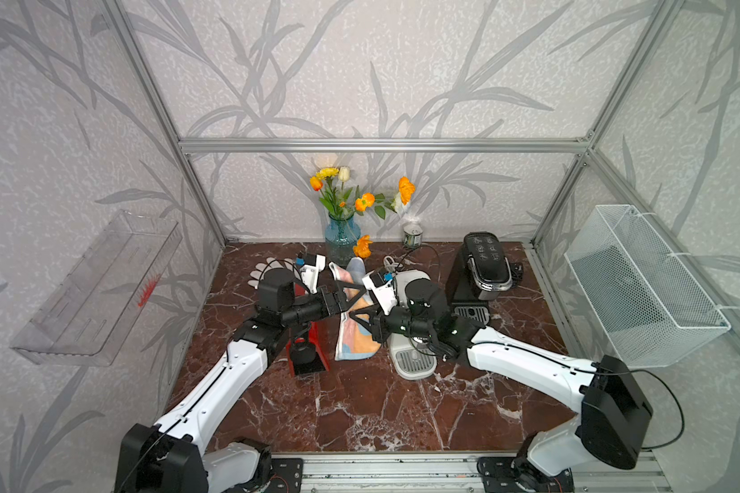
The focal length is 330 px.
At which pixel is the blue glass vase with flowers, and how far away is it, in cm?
(344, 243), 107.8 cm
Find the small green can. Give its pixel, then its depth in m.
(413, 234), 1.180 m
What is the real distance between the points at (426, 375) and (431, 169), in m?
0.63
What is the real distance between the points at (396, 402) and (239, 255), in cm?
75.3
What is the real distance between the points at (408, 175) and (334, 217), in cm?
27.6
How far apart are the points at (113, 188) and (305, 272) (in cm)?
48.1
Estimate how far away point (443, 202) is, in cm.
115.5
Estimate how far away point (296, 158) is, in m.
1.02
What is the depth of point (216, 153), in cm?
99.7
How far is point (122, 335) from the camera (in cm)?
62.4
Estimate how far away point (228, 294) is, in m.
1.09
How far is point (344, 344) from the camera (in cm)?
73.8
